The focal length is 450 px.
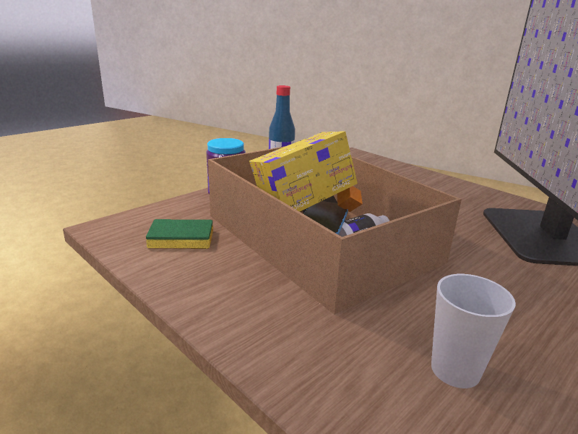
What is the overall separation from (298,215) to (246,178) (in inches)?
11.70

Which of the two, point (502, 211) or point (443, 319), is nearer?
point (443, 319)

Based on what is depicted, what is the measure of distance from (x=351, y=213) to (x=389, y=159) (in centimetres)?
42.0

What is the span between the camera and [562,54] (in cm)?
83.2

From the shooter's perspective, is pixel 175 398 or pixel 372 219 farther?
pixel 175 398

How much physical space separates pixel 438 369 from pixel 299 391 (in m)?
0.166

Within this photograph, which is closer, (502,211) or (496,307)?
(496,307)

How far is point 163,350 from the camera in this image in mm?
1783

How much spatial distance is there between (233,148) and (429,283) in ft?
1.565

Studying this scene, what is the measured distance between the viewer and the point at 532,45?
948 millimetres

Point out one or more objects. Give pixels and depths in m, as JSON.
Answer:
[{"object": "block", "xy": [350, 198], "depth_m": 0.786}, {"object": "cup", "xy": [467, 330], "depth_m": 0.470}, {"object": "sponge", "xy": [180, 233], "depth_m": 0.777}, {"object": "box", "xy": [306, 170], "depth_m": 0.727}]

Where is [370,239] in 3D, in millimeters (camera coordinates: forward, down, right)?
(613, 31, 112)

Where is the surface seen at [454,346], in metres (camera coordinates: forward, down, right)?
(0.489, 0.142, 0.181)

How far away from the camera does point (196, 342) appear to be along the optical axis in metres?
0.566

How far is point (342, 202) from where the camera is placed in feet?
2.613

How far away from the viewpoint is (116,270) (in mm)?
708

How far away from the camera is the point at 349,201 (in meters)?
0.793

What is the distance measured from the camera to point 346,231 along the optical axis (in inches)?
29.63
